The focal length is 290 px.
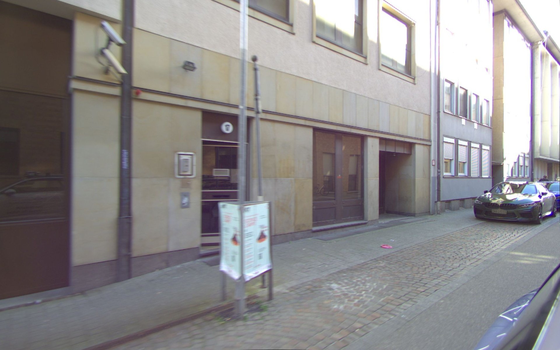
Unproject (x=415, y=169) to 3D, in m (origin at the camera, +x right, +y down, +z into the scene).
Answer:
(5.44, -0.07, 11.35)

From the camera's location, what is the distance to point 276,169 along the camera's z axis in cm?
668

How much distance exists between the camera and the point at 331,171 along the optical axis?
28.1 ft

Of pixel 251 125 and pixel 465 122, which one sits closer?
pixel 251 125

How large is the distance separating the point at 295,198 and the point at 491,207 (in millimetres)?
7858

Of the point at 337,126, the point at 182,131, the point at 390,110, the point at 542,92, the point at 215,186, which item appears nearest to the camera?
the point at 182,131

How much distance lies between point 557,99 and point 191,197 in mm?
35119

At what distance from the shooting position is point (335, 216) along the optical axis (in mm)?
8134

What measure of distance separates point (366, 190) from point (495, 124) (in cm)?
1455

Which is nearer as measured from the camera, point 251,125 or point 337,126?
point 251,125

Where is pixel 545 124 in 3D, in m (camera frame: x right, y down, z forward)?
(22.67, -3.83, 24.40)

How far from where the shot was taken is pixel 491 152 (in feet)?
52.0

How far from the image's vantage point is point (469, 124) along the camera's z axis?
13.9 metres

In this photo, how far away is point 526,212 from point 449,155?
3.64 metres

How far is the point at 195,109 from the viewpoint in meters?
5.50

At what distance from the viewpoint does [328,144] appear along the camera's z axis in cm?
850

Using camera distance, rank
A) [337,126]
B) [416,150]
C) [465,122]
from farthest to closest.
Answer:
1. [465,122]
2. [416,150]
3. [337,126]

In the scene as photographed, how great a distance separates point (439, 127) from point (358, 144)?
485 cm

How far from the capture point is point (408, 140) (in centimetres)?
1057

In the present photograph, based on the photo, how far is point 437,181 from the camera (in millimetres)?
11735

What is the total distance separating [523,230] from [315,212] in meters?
6.11

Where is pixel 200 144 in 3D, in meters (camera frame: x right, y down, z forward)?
(-1.49, -0.52, 5.70)
